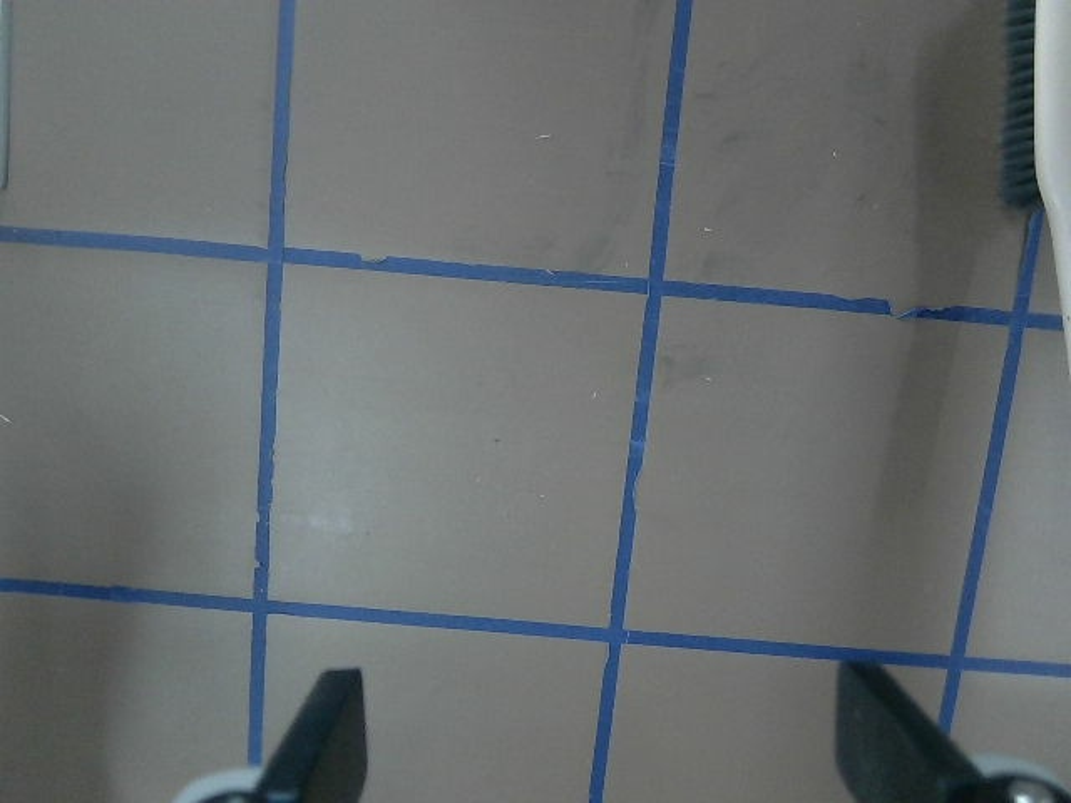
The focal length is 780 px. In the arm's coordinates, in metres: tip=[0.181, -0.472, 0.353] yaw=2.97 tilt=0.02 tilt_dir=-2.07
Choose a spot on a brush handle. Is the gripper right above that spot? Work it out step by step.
Brush handle: at (1046, 159)
Spot straight below the gripper: (557, 446)
Offset right in the image ≈ 0.279 m
Offset up in the image ≈ 0.166 m
Image right, in the arm's axes = (cos(yaw), sin(yaw)) = (cos(2.97), sin(2.97)) = (-0.985, 0.171)
Image up, in the arm's axes = (-sin(yaw), cos(yaw)) = (-0.171, -0.985)
Move = offset right × image right + offset up × image up = 0.279 × (-0.985, 0.171) + 0.166 × (-0.171, -0.985) = (-0.303, -0.116) m
New position = tip + move = (0.181, -0.472) + (-0.303, -0.116) = (-0.122, -0.588) m
Distance to move = √((-0.303)² + (-0.116)²) = 0.324 m
Lined up (within 0.02 m)? 0.324 ≥ 0.02, so no
